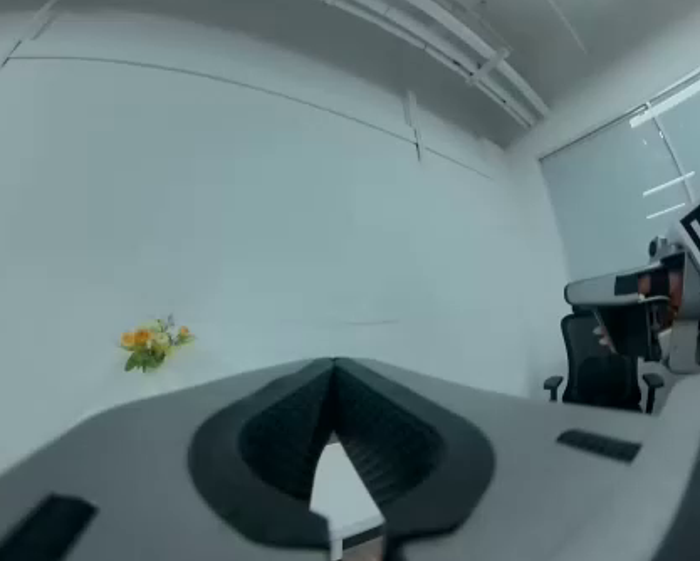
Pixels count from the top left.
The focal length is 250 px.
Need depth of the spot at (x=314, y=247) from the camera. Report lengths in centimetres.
Roughly 80.1cm from the viewpoint.
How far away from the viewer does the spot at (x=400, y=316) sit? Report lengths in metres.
The spot at (x=400, y=316) sits about 0.954m away.
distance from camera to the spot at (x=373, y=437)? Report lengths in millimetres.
It's about 88mm away.
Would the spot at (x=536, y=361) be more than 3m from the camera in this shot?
no
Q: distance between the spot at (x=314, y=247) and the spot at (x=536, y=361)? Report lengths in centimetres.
Estimated: 173.3cm.
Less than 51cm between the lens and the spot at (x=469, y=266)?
no
